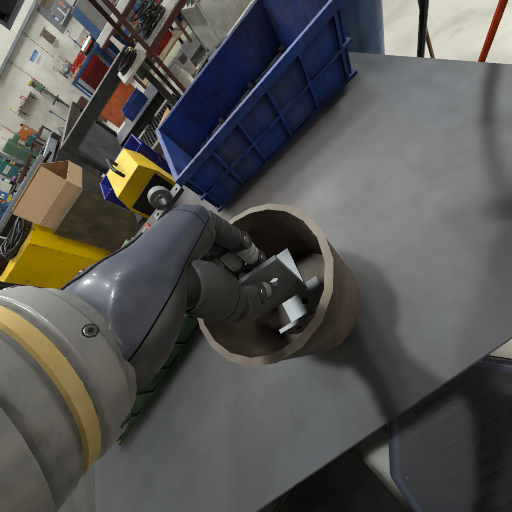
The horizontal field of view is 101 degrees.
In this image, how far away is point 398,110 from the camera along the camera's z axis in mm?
341

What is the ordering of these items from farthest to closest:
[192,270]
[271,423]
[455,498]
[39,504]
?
[455,498] → [271,423] → [192,270] → [39,504]

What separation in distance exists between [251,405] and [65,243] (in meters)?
2.33

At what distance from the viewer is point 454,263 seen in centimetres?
24.5

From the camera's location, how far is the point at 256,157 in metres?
0.46

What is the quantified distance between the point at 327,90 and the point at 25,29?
11085 millimetres

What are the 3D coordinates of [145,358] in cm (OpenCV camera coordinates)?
(-3.7, 3.4, 6.9)

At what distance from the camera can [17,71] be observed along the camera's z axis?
6563 millimetres

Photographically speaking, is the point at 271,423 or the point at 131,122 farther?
the point at 131,122

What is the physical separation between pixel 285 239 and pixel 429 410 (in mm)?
666

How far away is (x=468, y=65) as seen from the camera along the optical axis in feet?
1.00

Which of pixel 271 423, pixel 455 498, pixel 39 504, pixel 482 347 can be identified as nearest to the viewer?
pixel 39 504

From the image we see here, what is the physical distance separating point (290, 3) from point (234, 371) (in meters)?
0.70

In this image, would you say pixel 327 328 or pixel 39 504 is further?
pixel 327 328

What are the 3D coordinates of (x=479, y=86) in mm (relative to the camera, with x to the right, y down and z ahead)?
(309, -235, 287)

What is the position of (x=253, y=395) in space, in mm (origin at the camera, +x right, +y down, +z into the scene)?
(-4, 220, 327)

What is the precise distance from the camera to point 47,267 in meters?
1.80

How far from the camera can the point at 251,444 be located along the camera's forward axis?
0.31m

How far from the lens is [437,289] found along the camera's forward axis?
0.25 meters

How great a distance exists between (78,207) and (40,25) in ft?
30.65

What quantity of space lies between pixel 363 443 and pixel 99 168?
9.613 feet

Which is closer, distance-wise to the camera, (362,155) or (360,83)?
(362,155)

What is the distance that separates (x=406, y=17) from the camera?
1299 mm
